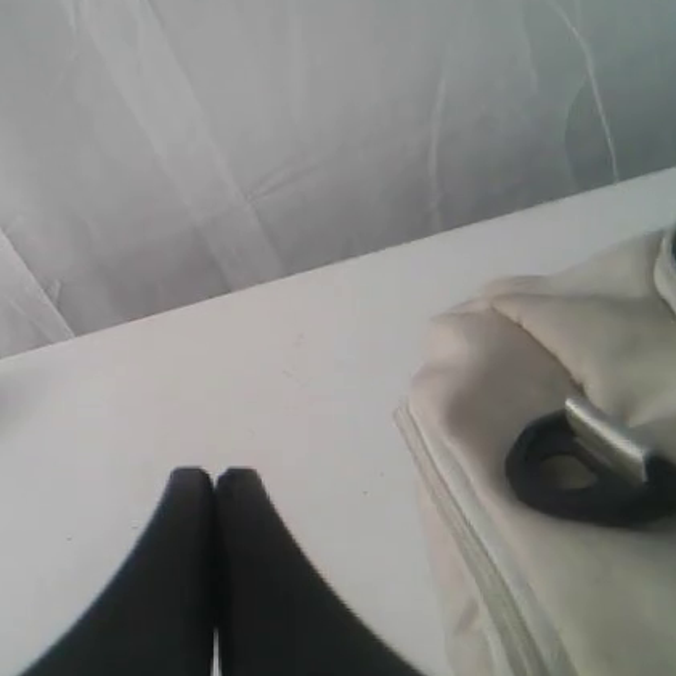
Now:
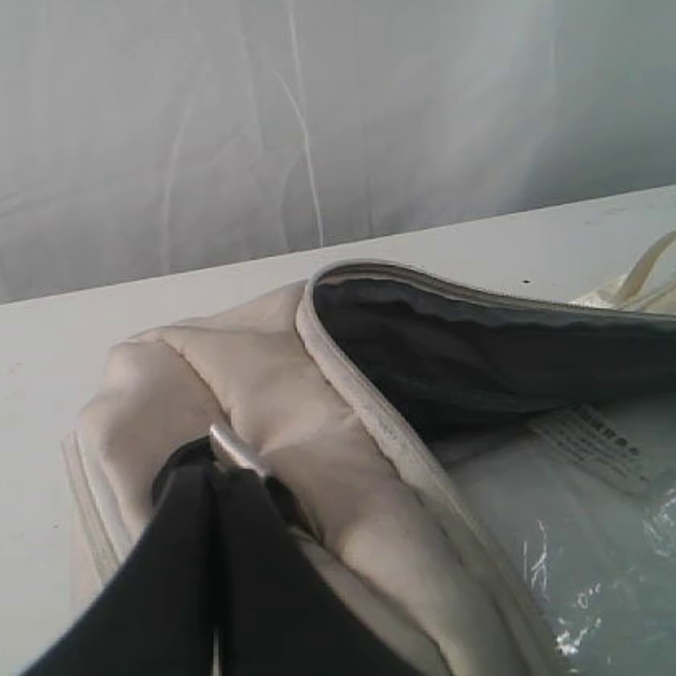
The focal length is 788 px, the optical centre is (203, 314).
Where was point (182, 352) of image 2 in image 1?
[519, 321]
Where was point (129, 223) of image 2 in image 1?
[395, 183]
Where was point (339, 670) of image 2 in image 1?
on the gripper
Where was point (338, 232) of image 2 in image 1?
[635, 161]
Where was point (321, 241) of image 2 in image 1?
[616, 174]
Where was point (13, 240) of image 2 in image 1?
[282, 214]
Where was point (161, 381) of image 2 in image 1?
[501, 354]
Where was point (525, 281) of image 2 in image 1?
out of view
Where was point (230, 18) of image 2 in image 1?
out of view
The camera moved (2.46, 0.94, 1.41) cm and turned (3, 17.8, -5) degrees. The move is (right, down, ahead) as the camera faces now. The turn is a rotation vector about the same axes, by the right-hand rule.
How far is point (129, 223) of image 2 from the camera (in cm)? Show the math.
Same point in image 1: (395, 183)
Lens distortion: small
Corrected for the turn = (395, 183) rotated by (-3, -17.8, 5) degrees = (155, 234)
Parallax in x = 155 - 129 = 26 px
Pixels from centre = 155 - 203 = -48 px
Depth = (focal length * move right - pixels from centre * move ahead) / parallax = (788 * 2.46 - (-48) * 1.41) / 26 = (1938.48 - (-67.68)) / 26 = 2006.16 / 26 = 77.2 cm
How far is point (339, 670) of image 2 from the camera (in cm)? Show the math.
Same point in image 1: it moves with the camera, so can't triangulate
Estimated depth ~ 6.8 cm
